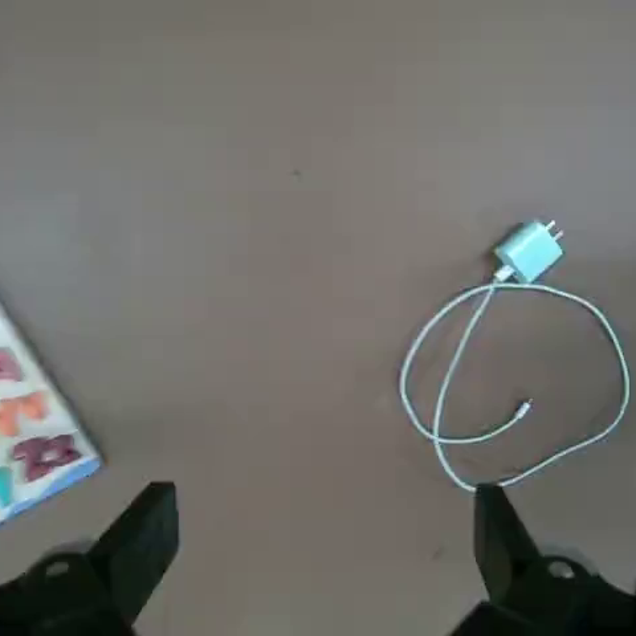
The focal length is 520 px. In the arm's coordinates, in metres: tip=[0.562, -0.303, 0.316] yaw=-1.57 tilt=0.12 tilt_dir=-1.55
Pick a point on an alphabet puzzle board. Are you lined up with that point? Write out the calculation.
Alphabet puzzle board: pixel (11, 447)
Going straight down, the gripper lands at: (309, 337)
Offset right in the picture ≈ -0.266 m
Offset up in the picture ≈ -0.094 m
Picture right, in the arm's axes = (cos(yaw), sin(yaw)) = (cos(-1.57), sin(-1.57)) = (0.001, -1.000)
Picture up, in the arm's axes = (-sin(yaw), cos(yaw)) = (1.000, 0.001)
Move = offset right × picture right + offset up × picture up = -0.266 × (0.001, -1.000) + (-0.094) × (1.000, 0.001) = (-0.094, 0.266) m
Goal = tip + move = (0.562, -0.303) + (-0.094, 0.266) = (0.468, -0.037) m
Distance to move = √((-0.094)² + 0.266²) = 0.282 m
Lined up (within 0.02 m)? 0.282 ≥ 0.02, so no
